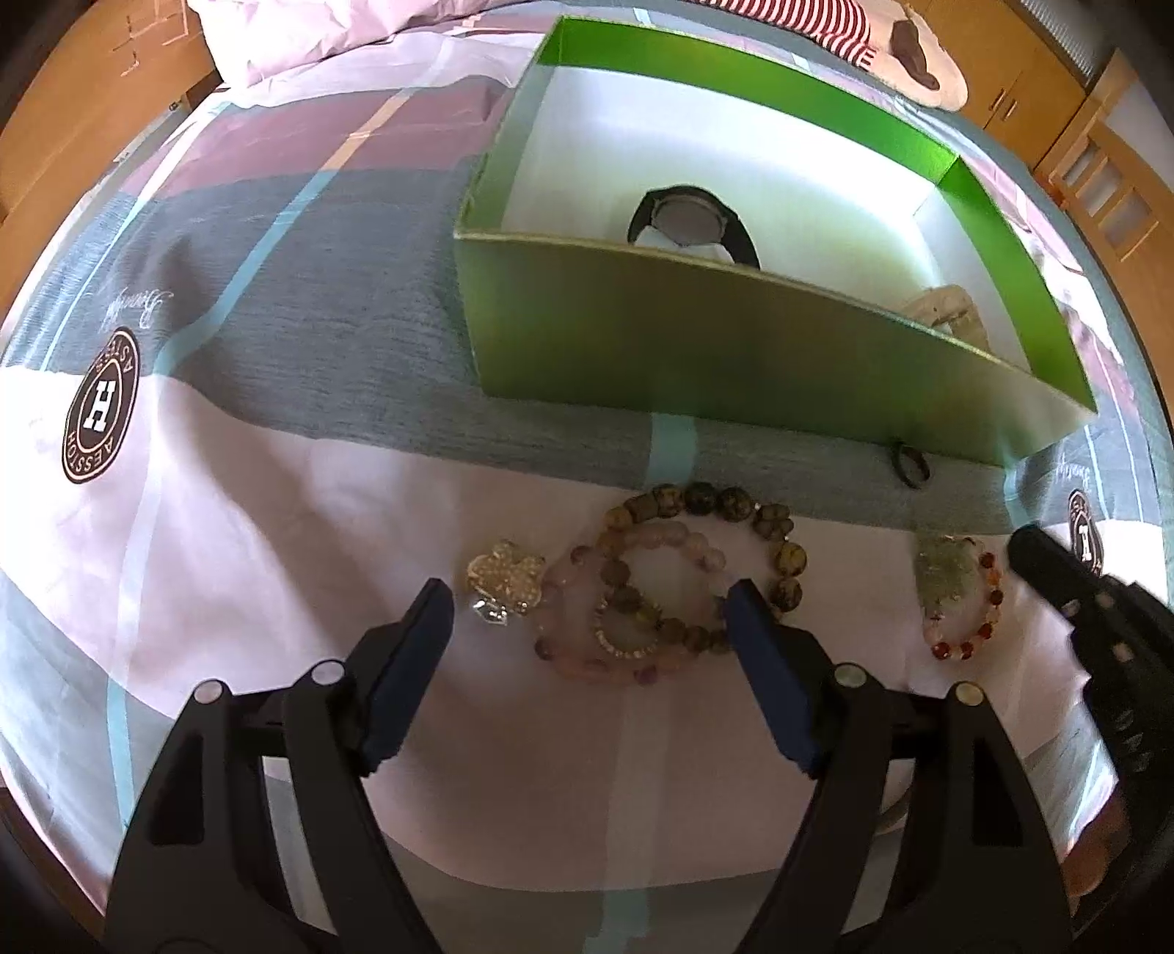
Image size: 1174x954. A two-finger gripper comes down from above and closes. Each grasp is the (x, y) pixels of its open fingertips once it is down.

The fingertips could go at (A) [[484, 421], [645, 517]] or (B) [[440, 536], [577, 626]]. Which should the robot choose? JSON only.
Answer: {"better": "B", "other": "misses"}

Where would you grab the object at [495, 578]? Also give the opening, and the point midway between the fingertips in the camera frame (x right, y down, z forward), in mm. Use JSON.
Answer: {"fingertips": [[426, 526], [596, 631]], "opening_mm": 59, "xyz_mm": [-23, 33, 126]}

